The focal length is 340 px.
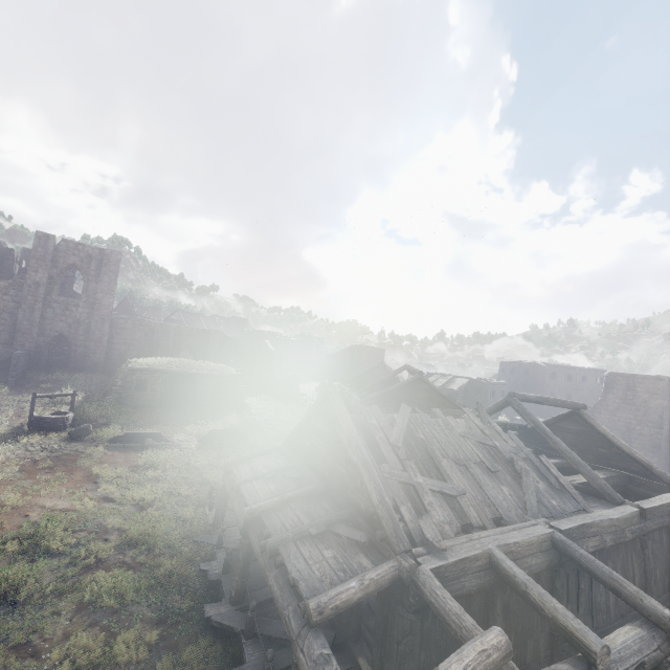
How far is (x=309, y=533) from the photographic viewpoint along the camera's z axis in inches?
342

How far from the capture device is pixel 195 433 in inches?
862

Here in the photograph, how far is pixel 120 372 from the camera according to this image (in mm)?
24406

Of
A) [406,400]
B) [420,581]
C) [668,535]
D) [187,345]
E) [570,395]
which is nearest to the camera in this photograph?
[420,581]

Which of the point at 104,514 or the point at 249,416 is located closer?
the point at 104,514

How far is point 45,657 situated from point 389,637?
7.65 metres

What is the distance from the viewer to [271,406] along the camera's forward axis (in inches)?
1324

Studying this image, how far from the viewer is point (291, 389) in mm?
40375

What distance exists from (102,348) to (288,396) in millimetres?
19436

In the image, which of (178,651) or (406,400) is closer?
(178,651)

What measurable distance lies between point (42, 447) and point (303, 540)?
16.6m

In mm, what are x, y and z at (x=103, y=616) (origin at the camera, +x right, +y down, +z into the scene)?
(-6208, 7525, 8969)

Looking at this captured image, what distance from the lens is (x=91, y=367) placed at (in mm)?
29062

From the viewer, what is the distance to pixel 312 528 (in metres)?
8.80

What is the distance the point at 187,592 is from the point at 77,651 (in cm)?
303

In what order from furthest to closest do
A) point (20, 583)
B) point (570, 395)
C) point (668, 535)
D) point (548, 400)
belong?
point (570, 395), point (548, 400), point (668, 535), point (20, 583)

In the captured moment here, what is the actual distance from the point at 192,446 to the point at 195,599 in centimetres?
1116

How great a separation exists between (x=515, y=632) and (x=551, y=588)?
5.12 ft

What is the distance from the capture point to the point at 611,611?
32.4ft

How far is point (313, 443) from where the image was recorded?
12.3 meters

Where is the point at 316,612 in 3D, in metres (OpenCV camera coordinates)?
(-0.35, 5.25, 6.33)

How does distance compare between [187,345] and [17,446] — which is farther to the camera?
[187,345]

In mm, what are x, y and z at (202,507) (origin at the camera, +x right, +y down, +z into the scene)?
(-6066, 7888, 15344)
